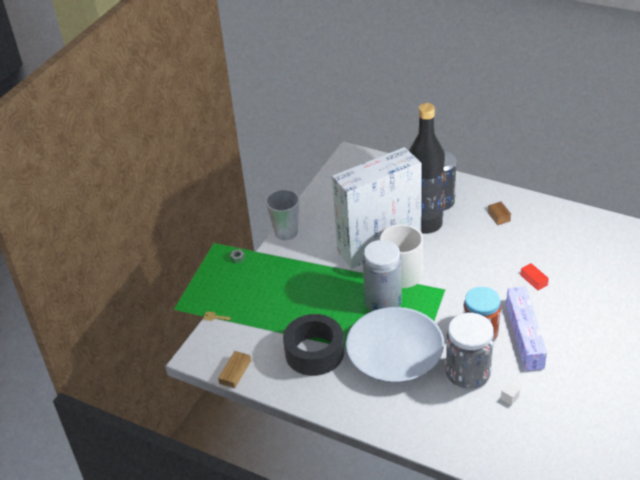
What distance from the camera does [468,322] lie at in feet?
5.854

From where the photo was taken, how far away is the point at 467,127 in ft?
11.893

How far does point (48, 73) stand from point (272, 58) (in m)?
2.246

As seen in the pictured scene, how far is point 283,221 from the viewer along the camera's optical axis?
2105mm

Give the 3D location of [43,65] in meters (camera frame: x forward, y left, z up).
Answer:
(1.861, 0.513, 0.323)

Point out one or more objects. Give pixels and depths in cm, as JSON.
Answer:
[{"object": "block", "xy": [234, 369], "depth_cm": 187.5}]

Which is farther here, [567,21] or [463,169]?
[567,21]

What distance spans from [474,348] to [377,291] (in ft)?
0.830

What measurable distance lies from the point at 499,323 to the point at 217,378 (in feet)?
1.770

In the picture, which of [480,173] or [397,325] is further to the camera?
[480,173]

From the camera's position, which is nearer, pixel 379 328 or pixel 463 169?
pixel 379 328

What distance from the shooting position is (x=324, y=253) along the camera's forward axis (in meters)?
2.114

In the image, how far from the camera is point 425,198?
6.794 feet

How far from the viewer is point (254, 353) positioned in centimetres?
192.3

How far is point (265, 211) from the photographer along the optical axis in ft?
11.013

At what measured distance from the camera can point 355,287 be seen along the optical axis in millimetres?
2034

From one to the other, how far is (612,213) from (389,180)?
52.4 centimetres

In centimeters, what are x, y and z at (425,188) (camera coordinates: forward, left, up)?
(205.2, -21.6, 10.5)
